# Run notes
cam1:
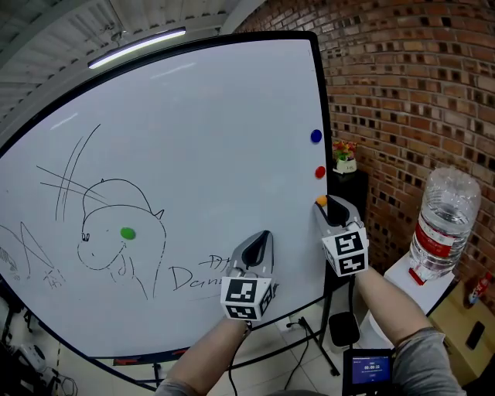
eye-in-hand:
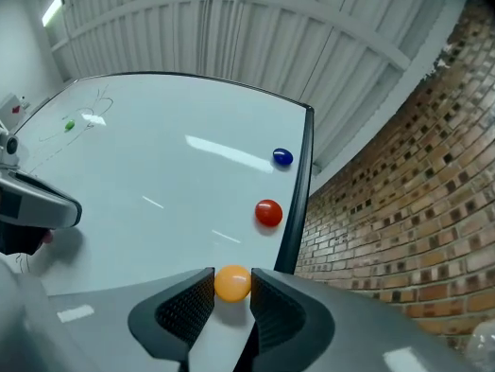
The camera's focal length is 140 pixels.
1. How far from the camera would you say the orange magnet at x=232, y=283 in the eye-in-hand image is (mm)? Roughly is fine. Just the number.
110
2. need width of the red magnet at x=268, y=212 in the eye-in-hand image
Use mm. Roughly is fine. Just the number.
30
